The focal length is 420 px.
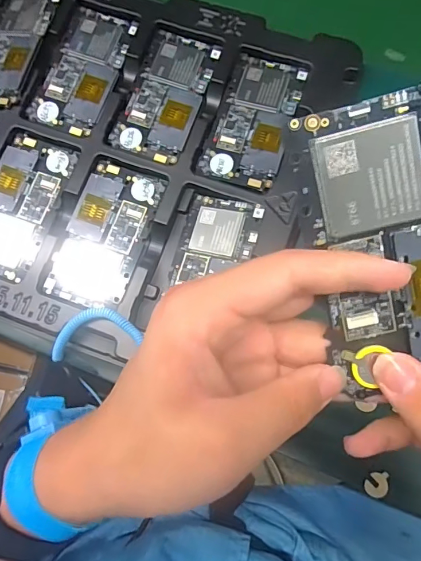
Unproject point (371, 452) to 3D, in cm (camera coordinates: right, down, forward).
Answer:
(8.1, 8.6, 21.3)

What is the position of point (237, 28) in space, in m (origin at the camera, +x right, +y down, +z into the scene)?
(0.025, -0.233, 0.393)

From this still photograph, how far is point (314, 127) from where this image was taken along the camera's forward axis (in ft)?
0.56

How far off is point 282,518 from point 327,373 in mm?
308

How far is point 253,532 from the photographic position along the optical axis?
39.5 centimetres

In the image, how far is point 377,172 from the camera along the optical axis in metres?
0.17

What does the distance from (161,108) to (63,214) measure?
13.2 cm

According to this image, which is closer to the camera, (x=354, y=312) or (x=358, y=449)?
(x=354, y=312)

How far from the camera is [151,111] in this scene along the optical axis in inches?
15.34

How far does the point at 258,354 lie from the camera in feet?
0.66

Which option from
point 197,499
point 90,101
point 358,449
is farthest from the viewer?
point 90,101

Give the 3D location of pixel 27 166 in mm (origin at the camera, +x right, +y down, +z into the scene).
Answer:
(-165, -103, 382)

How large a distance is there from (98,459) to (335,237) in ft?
0.45

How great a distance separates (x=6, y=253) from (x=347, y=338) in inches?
11.69

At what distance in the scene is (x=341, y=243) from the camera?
18.2cm

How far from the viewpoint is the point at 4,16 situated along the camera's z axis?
1.356ft

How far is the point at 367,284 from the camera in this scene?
0.17m

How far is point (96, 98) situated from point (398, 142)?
309 millimetres

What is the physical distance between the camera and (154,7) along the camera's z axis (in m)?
0.40

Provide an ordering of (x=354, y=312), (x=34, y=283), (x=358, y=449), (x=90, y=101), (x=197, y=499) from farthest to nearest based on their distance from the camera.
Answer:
(x=90, y=101)
(x=34, y=283)
(x=358, y=449)
(x=354, y=312)
(x=197, y=499)

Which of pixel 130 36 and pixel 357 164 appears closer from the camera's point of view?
pixel 357 164

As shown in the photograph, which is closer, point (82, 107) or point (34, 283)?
point (34, 283)

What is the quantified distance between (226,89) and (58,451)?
32.8 centimetres
